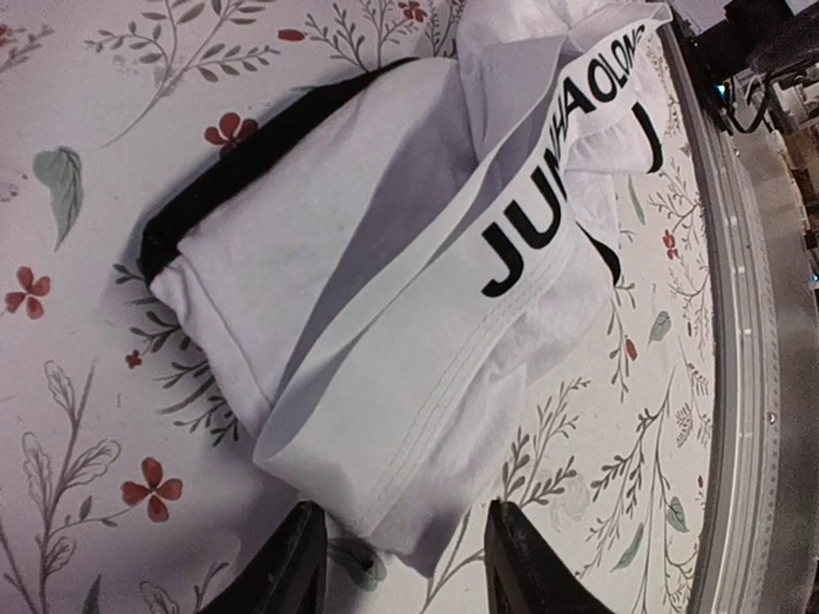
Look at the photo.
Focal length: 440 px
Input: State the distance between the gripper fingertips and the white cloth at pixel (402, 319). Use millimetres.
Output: Around 48 millimetres to the white cloth.
